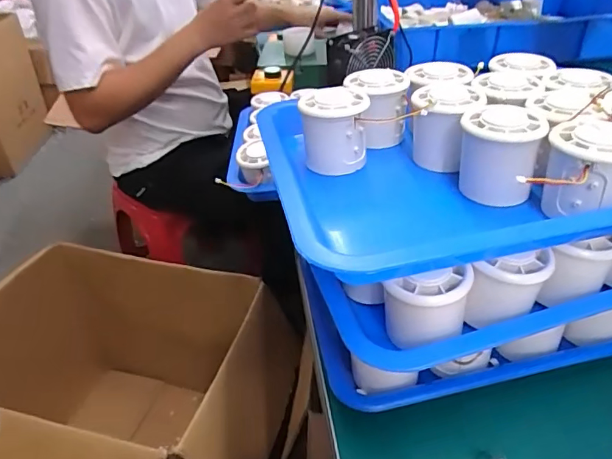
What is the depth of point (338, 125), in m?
0.376
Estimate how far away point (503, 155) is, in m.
0.331
